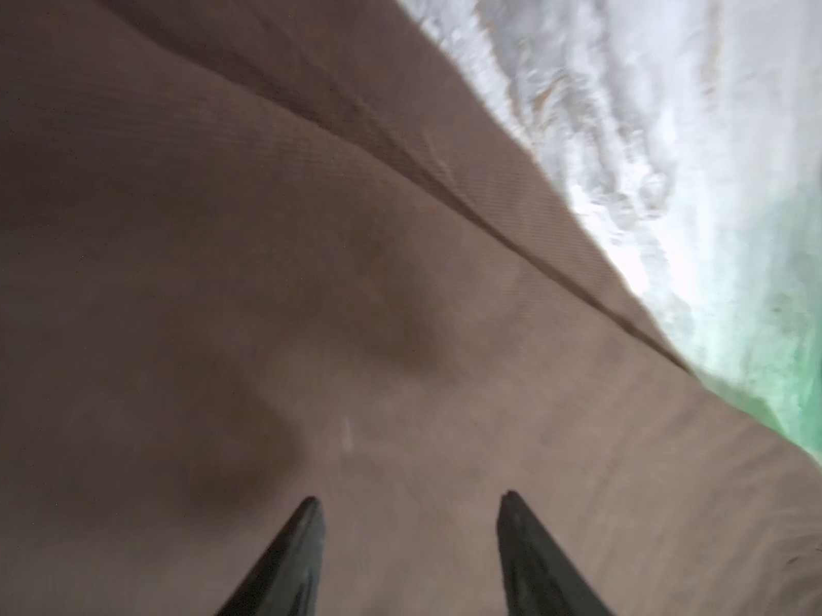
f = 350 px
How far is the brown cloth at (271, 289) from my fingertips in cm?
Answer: 7.0cm
